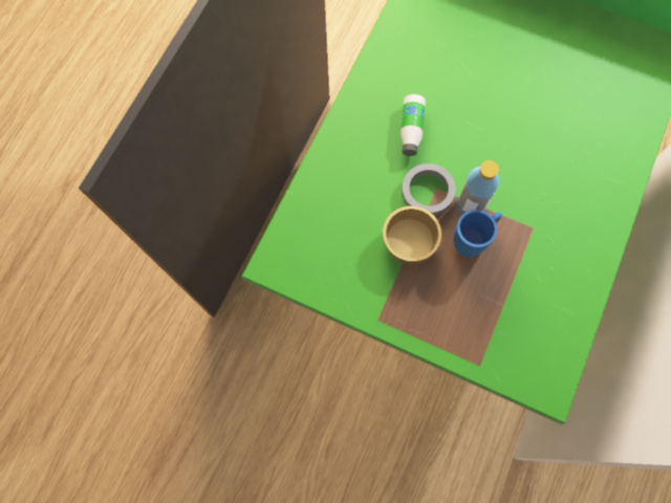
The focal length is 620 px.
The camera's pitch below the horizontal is 72 degrees.
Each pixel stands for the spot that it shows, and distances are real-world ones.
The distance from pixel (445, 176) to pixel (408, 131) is 11 cm.
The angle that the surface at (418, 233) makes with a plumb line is 90 degrees.
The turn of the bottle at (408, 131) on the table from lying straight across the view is 83 degrees.
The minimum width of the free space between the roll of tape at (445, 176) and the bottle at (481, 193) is 1 cm.
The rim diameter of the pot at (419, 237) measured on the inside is 10 cm.
